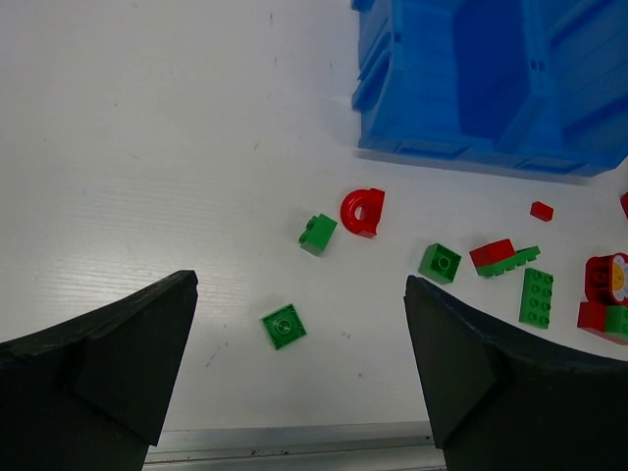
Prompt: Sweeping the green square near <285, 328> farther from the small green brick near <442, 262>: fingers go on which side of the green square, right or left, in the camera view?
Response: right

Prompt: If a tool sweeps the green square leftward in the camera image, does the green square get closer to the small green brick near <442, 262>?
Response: no

